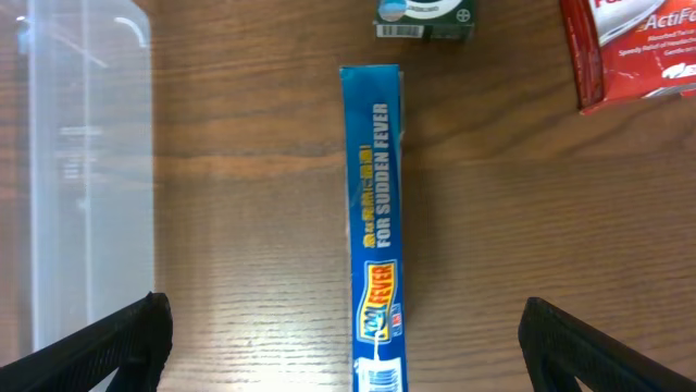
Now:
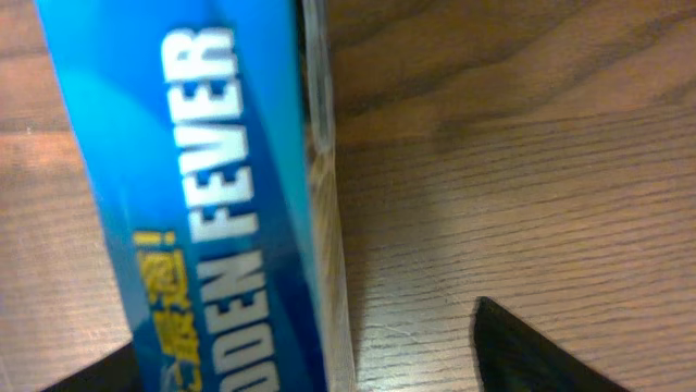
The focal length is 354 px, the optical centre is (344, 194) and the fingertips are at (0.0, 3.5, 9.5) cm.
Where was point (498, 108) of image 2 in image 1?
[474, 155]
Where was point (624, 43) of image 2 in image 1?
[538, 125]
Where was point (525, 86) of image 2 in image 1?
[488, 144]
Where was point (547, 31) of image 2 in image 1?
[497, 118]
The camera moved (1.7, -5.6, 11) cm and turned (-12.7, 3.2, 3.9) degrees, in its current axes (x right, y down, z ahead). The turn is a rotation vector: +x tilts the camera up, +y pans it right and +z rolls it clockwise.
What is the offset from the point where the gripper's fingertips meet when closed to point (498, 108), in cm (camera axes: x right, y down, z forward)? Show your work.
In image 1: (474, 155)
Lens distortion: small
Corrected for the turn = (474, 155) rotated by (12.7, -3.2, -3.9) degrees = (452, 65)
Disparity in x = 452 - 498 = -46 px
Pixels from centre = 452 - 344 = 108 px
Depth = (focal length · move right - pixels from centre · move ahead) / disparity = (354 · 1.7 - 108 · 11) / (-46) = (601.8 - 1188) / (-46) = -586.2 / (-46) = 12.7 cm
Right of the camera = (x - centre x) · depth / focal length = (498 - 344) · 12.7 / 354 = 5.5 cm
Down from the camera = (y - centre y) · depth / focal length = (108 - 194) · 12.7 / 354 = -3.1 cm
Offset = (right, down, depth) - fingertips = (5.5, -3.1, 12.7) - (0.0, 3.5, 9.5) = (5.5, -6.6, 3.2) cm
Between the fingers? no
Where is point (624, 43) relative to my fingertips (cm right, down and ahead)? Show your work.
In image 1: (538, 125)
Lens distortion: small
Corrected for the turn = (538, 125) rotated by (12.7, -3.2, -3.9) degrees = (518, 28)
Disparity in x = 518 - 624 = -106 px
Pixels from centre = 518 - 344 = 174 px
Depth = (focal length · move right - pixels from centre · move ahead) / disparity = (354 · 1.7 - 174 · 11) / (-106) = (601.8 - 1914) / (-106) = -1312.2 / (-106) = 12.4 cm
Right of the camera = (x - centre x) · depth / focal length = (624 - 344) · 12.4 / 354 = 9.8 cm
Down from the camera = (y - centre y) · depth / focal length = (43 - 194) · 12.4 / 354 = -5.3 cm
Offset = (right, down, depth) - fingertips = (9.8, -5.3, 12.4) - (0.0, 3.5, 9.5) = (9.8, -8.8, 2.9) cm
Between the fingers? no
